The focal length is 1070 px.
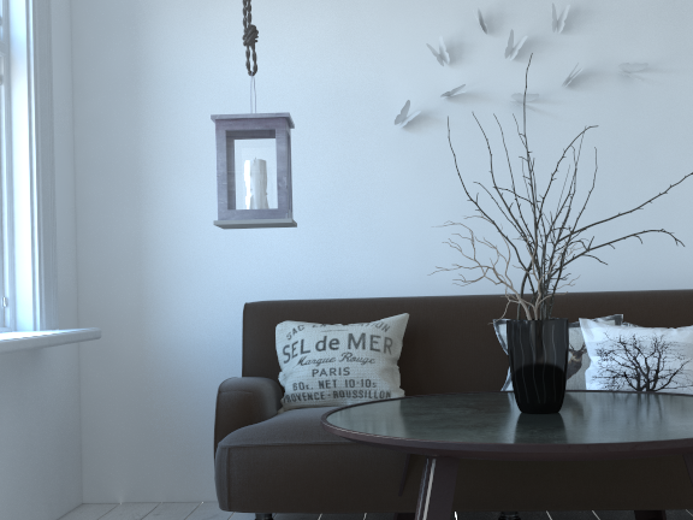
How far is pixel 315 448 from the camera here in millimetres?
3451

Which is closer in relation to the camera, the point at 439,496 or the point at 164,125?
the point at 439,496

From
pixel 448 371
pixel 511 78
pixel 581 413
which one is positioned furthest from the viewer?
pixel 511 78

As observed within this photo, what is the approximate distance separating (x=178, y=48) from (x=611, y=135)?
1835mm

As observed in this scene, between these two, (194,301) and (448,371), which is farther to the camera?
(194,301)

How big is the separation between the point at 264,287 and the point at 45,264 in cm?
92

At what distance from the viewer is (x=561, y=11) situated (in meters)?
4.39

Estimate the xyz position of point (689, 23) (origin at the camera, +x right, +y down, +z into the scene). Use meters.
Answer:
(1.39, -0.96, 4.35)

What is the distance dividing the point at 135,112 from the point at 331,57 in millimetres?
861

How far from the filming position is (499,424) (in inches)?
112

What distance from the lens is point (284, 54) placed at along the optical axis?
4.47 meters

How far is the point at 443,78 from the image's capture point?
174 inches

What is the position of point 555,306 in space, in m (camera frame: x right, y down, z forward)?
(0.81, 0.18, 4.12)

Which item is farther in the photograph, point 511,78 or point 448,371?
point 511,78

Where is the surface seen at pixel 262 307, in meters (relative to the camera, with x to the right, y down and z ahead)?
(-0.33, 0.19, 4.23)

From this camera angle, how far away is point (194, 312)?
4.47 m

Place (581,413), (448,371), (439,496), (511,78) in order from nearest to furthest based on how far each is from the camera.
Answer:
(439,496), (581,413), (448,371), (511,78)

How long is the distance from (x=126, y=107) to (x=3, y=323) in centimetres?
114

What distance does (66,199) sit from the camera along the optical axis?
4.42 meters

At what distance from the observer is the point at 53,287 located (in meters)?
4.04

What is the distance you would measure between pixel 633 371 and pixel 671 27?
4.93ft

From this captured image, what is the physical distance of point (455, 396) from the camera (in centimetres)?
360

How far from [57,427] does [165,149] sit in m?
1.23
